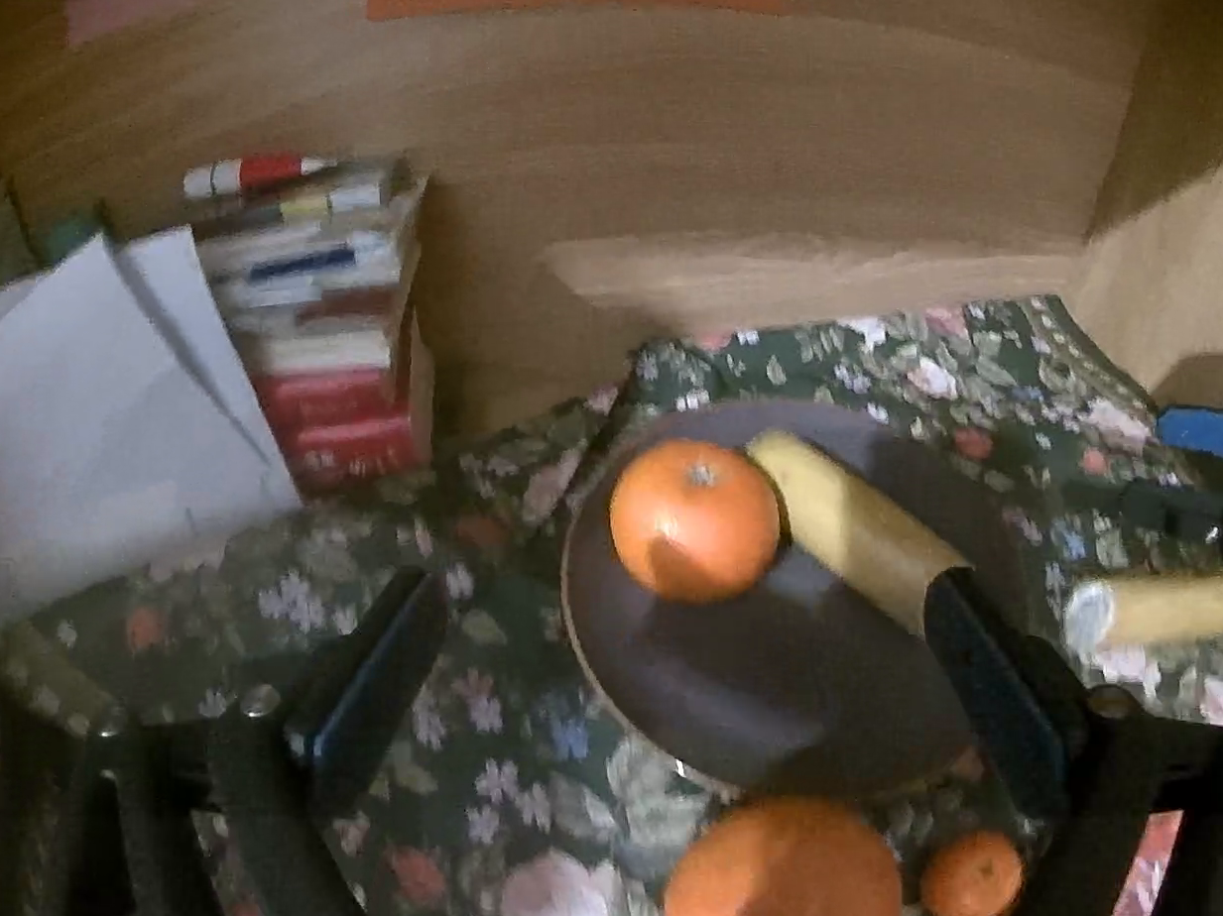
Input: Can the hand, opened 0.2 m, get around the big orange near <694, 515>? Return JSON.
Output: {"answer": true}
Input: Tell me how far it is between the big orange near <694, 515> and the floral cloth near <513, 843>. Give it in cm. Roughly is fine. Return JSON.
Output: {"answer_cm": 13}
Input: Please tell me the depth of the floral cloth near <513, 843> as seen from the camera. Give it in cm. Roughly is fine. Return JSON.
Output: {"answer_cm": 16}
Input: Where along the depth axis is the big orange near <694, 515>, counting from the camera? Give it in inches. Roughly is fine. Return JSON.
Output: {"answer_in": 8}
